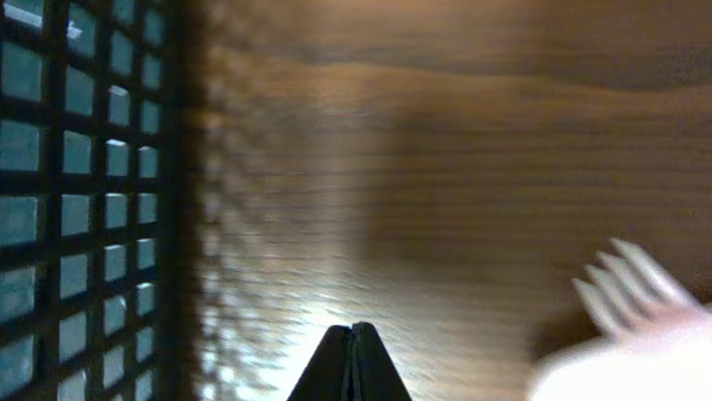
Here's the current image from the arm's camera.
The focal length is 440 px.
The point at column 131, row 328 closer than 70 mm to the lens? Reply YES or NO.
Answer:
NO
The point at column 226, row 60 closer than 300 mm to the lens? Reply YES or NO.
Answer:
YES
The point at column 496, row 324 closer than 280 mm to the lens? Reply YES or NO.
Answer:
YES
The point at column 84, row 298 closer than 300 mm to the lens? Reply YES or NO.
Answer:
YES
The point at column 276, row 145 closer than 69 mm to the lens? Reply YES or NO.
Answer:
NO
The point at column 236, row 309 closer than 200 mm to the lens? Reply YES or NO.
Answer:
YES
